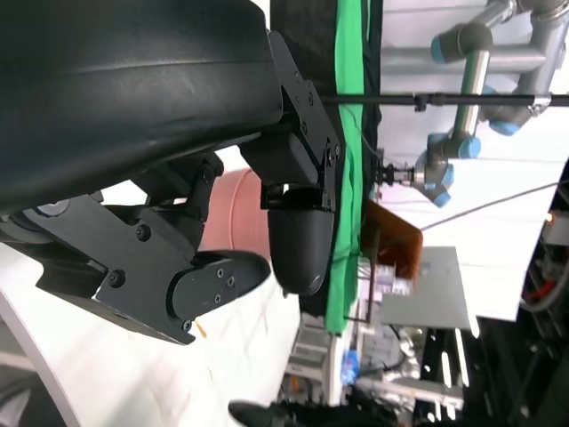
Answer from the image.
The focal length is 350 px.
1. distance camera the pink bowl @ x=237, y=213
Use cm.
About 36.0 centimeters from the camera.
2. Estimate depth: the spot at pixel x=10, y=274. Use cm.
That's 19.8 centimeters.
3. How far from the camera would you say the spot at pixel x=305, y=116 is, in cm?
Its depth is about 12.0 centimeters.
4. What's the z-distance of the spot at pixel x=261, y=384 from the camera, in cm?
67.7 centimeters, roughly.
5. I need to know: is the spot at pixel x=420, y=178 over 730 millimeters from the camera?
yes
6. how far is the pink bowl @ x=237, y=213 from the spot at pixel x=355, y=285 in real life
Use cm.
That's roughly 101.8 centimeters.
